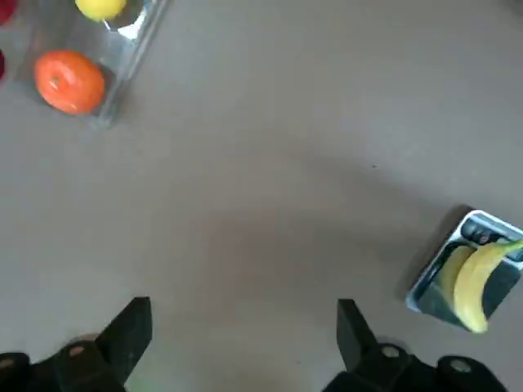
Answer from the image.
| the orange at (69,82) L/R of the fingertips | Left. |
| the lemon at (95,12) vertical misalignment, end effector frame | Up by 243 millimetres. |
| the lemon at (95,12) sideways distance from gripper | Left by 193 millimetres. |
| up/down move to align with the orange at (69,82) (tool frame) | Up by 167 millimetres. |
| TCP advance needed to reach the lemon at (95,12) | 243 millimetres. |
